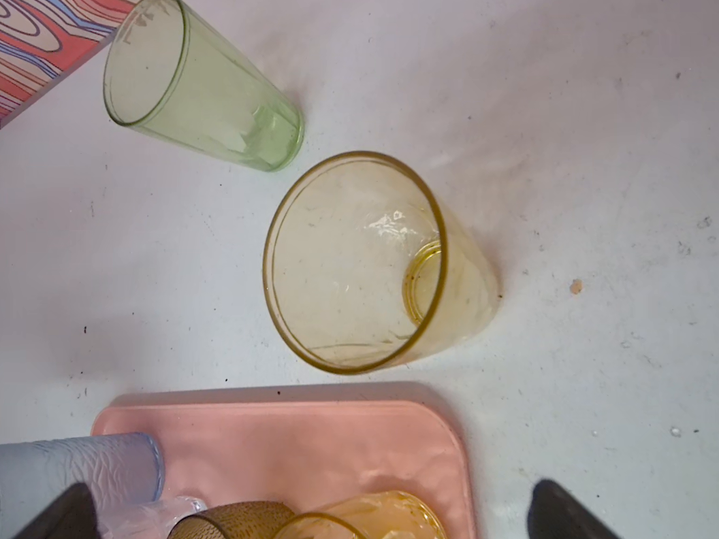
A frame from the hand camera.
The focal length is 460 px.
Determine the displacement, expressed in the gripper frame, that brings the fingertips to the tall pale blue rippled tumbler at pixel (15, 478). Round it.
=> 0.20 metres left; 0.19 metres down; 0.15 metres forward.
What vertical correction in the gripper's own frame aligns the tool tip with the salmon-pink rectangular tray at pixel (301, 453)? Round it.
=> 0.19 metres down.
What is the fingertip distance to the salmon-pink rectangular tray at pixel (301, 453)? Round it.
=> 0.26 metres.
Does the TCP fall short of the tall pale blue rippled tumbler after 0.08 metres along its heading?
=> Yes.
